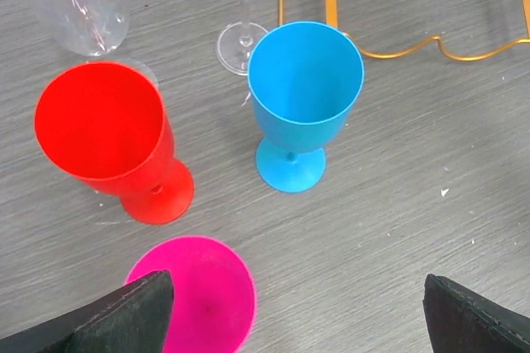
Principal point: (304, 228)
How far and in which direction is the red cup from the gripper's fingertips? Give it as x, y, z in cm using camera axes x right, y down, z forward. (-15.7, -9.7, 19.2)
